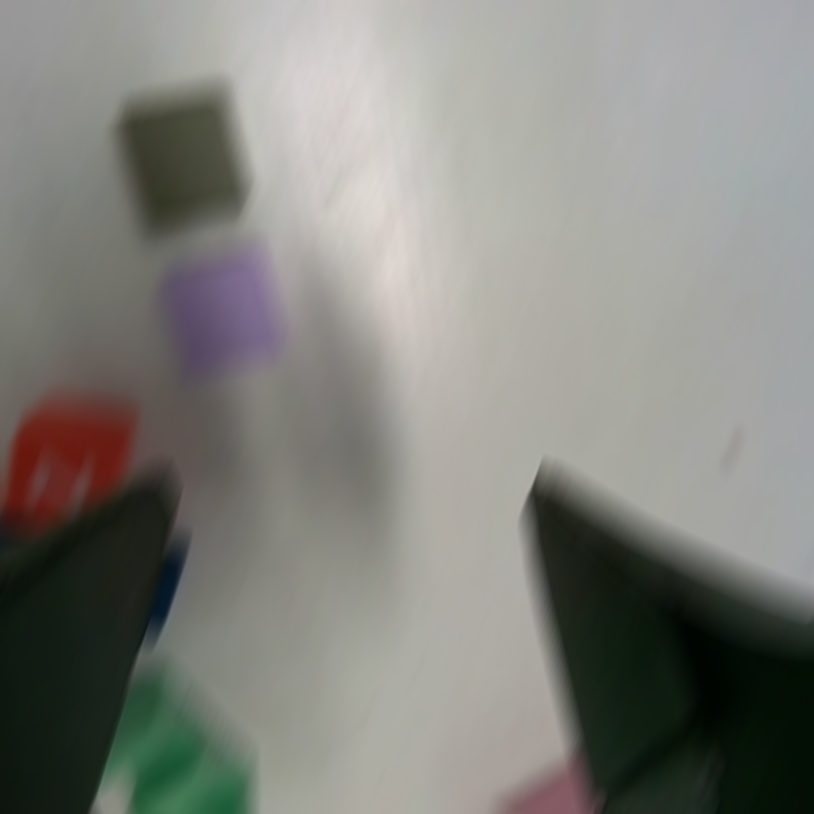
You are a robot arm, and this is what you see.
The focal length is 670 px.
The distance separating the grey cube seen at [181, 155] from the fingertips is 9.9cm.
